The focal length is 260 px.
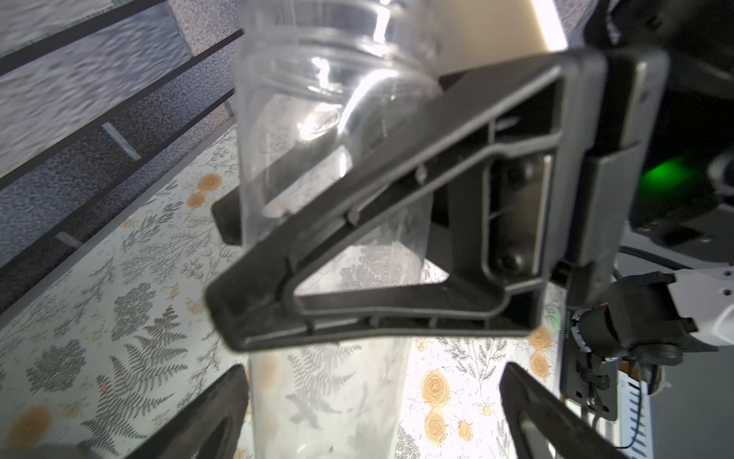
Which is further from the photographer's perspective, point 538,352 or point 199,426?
point 538,352

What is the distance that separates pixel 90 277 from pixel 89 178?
0.15 metres

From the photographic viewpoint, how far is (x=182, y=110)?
49.4 cm

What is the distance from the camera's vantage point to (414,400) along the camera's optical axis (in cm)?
34.3

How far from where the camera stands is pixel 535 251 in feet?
0.22

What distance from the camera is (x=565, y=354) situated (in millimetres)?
381

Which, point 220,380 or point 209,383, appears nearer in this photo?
point 220,380

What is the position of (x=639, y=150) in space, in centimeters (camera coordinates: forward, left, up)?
(6.5, -6.8, 1.8)

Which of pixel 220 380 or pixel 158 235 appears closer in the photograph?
pixel 220 380

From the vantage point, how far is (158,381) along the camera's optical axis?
0.33 meters

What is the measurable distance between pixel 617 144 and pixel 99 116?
58.6 centimetres

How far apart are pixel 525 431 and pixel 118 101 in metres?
0.60

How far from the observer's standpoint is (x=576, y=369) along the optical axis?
36.8 centimetres

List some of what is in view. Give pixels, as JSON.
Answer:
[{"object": "tall slim clear jar", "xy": [317, 167]}]

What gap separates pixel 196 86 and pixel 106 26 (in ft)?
0.48

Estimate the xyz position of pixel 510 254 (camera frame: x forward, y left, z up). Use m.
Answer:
(0.070, -0.038, -0.007)

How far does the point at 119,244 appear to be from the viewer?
1.343 ft

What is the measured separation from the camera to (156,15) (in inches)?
15.78
